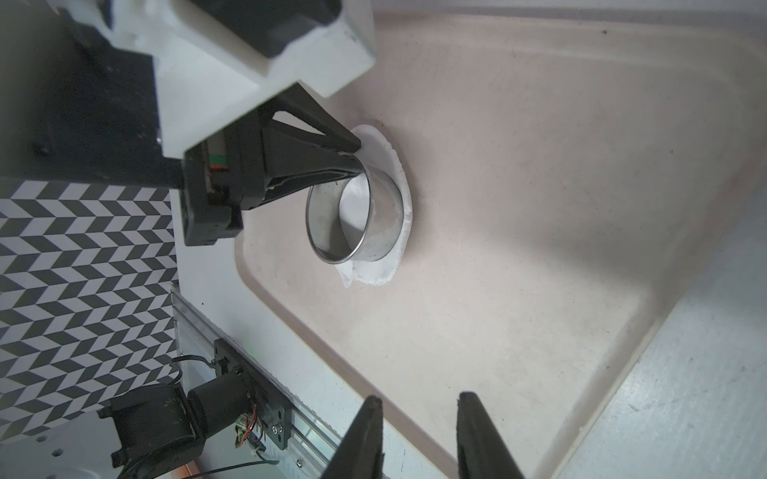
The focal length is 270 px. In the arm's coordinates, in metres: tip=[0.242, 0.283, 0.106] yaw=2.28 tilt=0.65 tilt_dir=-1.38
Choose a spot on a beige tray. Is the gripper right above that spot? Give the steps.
Beige tray: at (539, 206)
Spot straight below the gripper: (483, 313)
Offset right in the picture ≈ 0.026 m
Offset up in the picture ≈ 0.063 m
Picture right, in the arm's axes = (cos(yaw), sin(yaw)) = (cos(2.28), sin(2.28)) = (-0.651, 0.759)
Picture up, in the arm's axes = (-sin(yaw), cos(yaw)) = (-0.759, -0.651)
Move = offset right * picture right + offset up * picture up = 0.026 * (-0.651, 0.759) + 0.063 * (-0.759, -0.651) = (-0.065, -0.021) m
Goal = tip + move = (0.242, 0.283) + (-0.065, -0.021) = (0.177, 0.262) m
Length of the move = sqrt((-0.065)^2 + (-0.021)^2) = 0.068 m
Lined up (within 0.02 m)? 0.068 >= 0.02, so no
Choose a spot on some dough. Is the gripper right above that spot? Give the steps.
Dough: at (373, 273)
Spot straight below the gripper: (483, 313)
Offset right in the picture ≈ -0.081 m
Offset up in the picture ≈ 0.014 m
Picture right, in the arm's axes = (cos(yaw), sin(yaw)) = (cos(2.28), sin(2.28)) = (-0.651, 0.759)
Picture up, in the arm's axes = (-sin(yaw), cos(yaw)) = (-0.759, -0.651)
Move = offset right * picture right + offset up * picture up = -0.081 * (-0.651, 0.759) + 0.014 * (-0.759, -0.651) = (0.042, -0.071) m
Goal = tip + move = (0.242, 0.283) + (0.042, -0.071) = (0.284, 0.212) m
Length of the move = sqrt(0.042^2 + (-0.071)^2) = 0.082 m
Lined up (within 0.02 m)? 0.082 >= 0.02, so no
